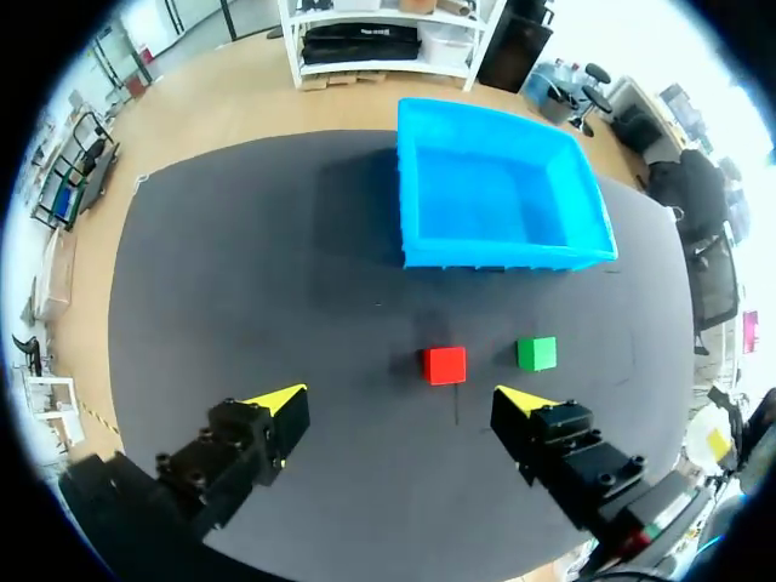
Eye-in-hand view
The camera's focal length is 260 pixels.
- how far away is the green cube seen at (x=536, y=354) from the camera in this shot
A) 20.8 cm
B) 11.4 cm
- A
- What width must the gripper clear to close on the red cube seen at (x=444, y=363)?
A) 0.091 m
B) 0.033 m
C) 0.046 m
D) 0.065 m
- B
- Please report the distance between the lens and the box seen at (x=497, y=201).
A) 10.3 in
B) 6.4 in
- A
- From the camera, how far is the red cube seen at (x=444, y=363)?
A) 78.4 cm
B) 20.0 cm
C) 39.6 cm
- B
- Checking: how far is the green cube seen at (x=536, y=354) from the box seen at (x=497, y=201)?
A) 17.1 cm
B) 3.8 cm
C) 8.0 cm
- A
